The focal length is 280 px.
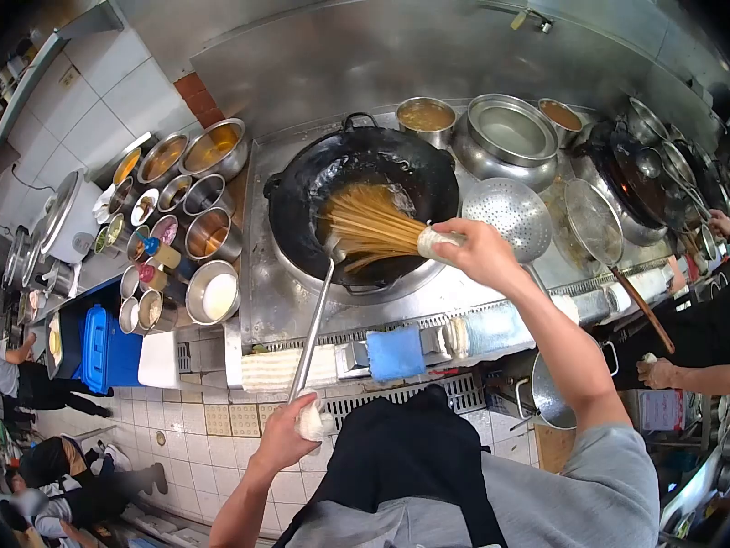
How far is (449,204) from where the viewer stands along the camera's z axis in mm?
603

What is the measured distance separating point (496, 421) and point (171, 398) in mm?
2042

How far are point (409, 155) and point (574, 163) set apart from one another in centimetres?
66.8

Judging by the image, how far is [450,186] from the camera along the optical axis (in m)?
0.608

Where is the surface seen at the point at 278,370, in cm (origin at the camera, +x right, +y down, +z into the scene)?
(-20.6, 22.6, 61.3)

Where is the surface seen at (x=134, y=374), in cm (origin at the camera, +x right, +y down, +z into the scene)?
(-122.1, 50.8, 103.1)

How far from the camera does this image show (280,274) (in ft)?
2.587

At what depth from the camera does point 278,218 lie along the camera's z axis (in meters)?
0.683

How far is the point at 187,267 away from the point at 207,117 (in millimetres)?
649

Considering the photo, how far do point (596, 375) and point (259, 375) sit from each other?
66.6cm

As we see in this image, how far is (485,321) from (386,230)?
0.970 ft

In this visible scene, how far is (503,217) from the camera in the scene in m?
0.716

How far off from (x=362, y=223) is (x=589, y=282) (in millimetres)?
710

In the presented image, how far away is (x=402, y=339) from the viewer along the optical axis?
58.8 cm

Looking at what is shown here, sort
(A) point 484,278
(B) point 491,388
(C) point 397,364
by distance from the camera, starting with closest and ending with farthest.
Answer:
(A) point 484,278 → (C) point 397,364 → (B) point 491,388

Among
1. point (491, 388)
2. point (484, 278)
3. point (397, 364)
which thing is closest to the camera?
point (484, 278)

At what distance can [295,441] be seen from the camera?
375mm

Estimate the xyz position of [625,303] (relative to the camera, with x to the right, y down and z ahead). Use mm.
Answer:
(733, 68, 527)

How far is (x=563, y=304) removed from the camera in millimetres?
539

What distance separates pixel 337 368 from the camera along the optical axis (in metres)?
0.593

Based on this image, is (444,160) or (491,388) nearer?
(444,160)

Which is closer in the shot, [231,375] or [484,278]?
[484,278]
